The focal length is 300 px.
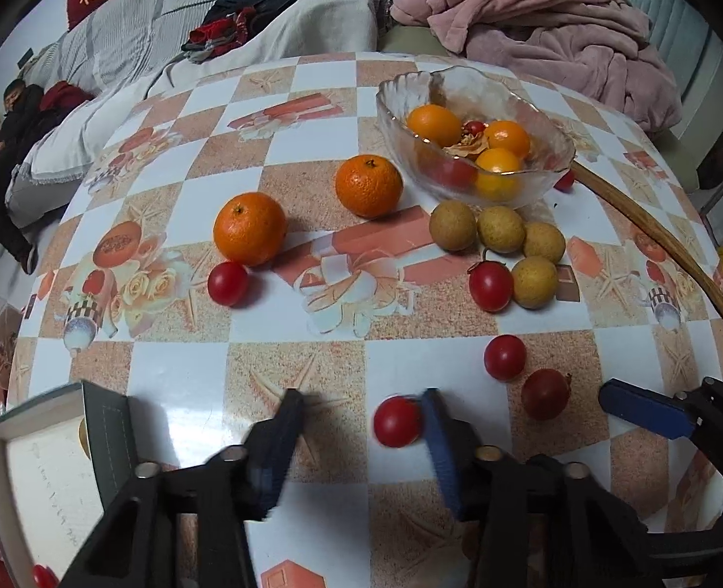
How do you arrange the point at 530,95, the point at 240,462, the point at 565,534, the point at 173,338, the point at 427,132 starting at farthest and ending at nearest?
the point at 530,95
the point at 427,132
the point at 173,338
the point at 240,462
the point at 565,534

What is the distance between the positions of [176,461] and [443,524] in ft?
0.414

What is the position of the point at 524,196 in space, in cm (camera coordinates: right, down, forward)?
(9.0, -5.6, 14.5)

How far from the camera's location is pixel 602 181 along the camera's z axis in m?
0.185

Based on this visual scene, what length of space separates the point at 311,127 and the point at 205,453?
23.3 centimetres

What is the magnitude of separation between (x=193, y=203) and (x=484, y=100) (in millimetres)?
230

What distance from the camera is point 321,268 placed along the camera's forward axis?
0.153 metres

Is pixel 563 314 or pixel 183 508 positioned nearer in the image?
pixel 183 508

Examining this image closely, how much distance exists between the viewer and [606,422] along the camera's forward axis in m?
0.111

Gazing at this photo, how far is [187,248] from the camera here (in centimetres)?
16.3

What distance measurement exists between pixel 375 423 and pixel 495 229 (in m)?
0.110

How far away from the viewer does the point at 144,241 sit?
0.168 m

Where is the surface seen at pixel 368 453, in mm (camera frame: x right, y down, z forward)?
(3, 66, 113)

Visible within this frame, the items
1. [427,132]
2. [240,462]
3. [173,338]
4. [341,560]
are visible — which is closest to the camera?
[240,462]

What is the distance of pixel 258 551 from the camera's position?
90 mm

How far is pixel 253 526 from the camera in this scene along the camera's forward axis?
9.6cm

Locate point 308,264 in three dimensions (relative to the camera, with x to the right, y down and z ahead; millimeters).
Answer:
(-27, -16, 155)

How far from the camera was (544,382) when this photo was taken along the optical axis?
106 millimetres

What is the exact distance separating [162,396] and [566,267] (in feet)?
0.782

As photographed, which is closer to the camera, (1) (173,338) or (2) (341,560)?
(2) (341,560)

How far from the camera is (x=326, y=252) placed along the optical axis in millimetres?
158

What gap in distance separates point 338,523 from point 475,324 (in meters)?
0.111

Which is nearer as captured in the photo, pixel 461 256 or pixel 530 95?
pixel 461 256
